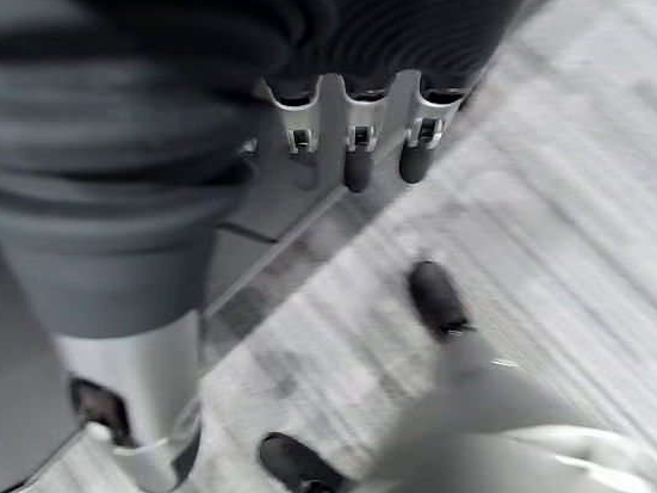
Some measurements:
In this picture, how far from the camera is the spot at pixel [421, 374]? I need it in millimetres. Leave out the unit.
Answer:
563
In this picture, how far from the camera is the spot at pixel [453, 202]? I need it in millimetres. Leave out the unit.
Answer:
594
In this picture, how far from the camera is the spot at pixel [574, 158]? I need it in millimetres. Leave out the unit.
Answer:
575
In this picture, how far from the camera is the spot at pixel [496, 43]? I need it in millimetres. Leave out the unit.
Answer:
83
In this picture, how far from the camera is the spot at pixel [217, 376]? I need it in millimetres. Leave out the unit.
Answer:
615
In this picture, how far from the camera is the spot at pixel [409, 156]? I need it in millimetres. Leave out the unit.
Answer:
181
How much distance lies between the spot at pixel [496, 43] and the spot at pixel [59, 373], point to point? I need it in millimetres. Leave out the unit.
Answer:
293
